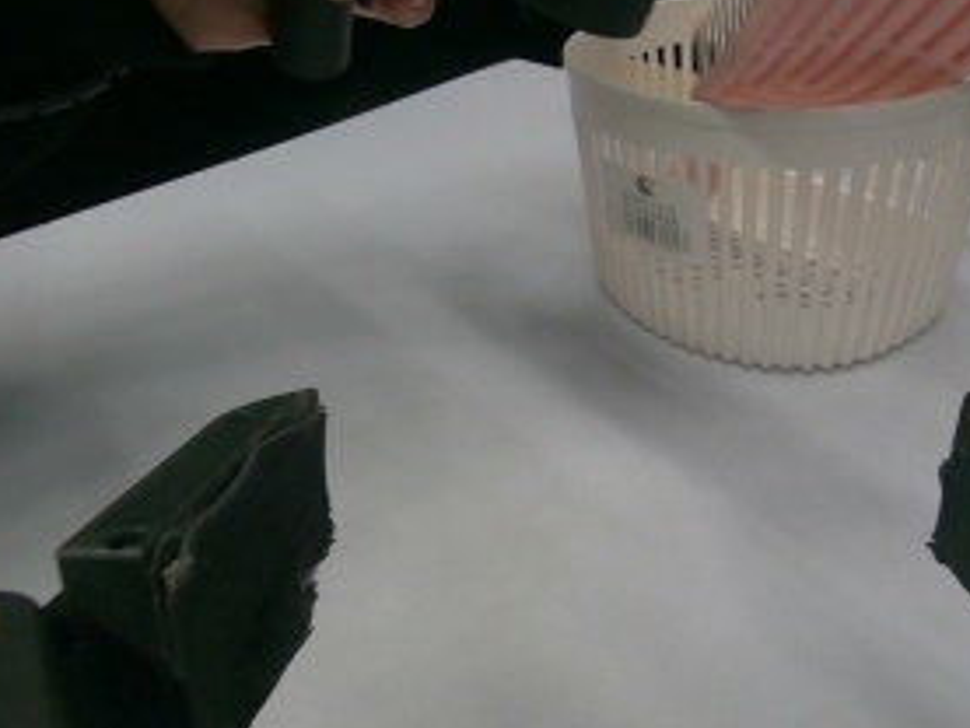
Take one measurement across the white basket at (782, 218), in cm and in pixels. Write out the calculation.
True span ~ 13.5 cm
Edges: (584, 159), (968, 216)
Apparent span = sqrt((968 - 584)**2 + (216 - 159)**2) = 388 px
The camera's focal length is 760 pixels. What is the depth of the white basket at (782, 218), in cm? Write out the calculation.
Depth = focal length * true span / apparent span = 760 * 13.5 / 388 = 26.4 cm
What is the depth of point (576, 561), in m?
0.228
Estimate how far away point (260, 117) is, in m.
0.621
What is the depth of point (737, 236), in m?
0.249
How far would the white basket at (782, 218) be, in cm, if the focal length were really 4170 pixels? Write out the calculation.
Depth = focal length * true span / apparent span = 4170 * 13.5 / 388 = 145.1 cm
